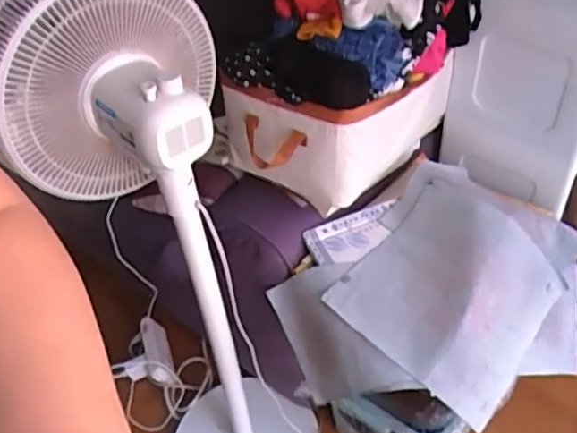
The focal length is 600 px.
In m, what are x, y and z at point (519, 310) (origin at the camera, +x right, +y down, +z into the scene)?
(0.394, 0.161, 1.001)

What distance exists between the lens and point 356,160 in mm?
969

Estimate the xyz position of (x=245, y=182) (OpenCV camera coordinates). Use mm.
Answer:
(-84, -67, 1195)

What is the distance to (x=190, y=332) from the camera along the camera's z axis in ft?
5.411

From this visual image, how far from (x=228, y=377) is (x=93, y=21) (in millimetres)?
736

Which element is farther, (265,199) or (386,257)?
(265,199)

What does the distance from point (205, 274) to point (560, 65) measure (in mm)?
711

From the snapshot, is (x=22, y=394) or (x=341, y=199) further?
(x=341, y=199)

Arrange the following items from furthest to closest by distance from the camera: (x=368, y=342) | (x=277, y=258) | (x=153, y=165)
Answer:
1. (x=277, y=258)
2. (x=368, y=342)
3. (x=153, y=165)

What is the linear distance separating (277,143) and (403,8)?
303 mm

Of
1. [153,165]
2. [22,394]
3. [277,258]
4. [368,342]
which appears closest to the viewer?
[22,394]

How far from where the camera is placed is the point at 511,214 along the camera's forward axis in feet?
3.454

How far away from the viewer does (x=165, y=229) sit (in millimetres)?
1335

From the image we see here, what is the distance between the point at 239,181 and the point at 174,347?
0.637 meters

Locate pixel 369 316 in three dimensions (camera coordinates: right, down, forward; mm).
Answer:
(137, 166, 994)

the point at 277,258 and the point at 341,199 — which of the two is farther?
the point at 277,258

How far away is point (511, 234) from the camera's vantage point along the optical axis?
3.385ft

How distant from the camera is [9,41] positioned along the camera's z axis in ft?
2.239

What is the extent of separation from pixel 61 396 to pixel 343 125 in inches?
26.70

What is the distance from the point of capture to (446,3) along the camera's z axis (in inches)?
38.67

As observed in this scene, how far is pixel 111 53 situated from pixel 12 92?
126mm

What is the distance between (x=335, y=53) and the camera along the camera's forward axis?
943 millimetres

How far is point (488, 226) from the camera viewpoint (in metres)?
1.046
